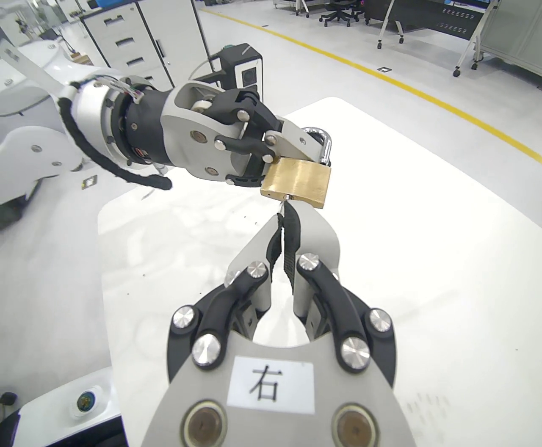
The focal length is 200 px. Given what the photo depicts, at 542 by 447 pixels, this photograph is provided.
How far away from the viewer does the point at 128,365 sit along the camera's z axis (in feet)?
0.768

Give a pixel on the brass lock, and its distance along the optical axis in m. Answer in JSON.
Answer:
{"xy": [297, 182], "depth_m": 0.142}

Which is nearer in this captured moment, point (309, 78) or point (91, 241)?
point (91, 241)

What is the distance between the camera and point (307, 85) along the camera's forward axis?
212.2 cm

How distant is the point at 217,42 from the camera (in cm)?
327.9

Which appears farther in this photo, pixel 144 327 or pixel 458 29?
pixel 458 29

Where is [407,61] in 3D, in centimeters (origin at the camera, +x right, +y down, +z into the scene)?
(148.9, -173.0, 217.5)

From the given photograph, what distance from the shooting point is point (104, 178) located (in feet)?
5.705

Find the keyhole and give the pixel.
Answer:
(288, 197)

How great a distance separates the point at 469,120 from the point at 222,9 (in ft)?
19.370

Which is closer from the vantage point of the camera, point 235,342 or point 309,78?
point 235,342

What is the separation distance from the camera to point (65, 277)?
122.7cm

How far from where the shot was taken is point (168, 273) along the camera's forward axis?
29.7 centimetres

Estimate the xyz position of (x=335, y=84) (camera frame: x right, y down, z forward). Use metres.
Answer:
(0.627, -1.353, 2.061)

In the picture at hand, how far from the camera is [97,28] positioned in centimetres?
126.1

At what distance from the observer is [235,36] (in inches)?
134.85

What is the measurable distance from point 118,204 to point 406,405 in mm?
546

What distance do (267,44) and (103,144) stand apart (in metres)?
3.880

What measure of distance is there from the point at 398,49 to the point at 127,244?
345.9 centimetres
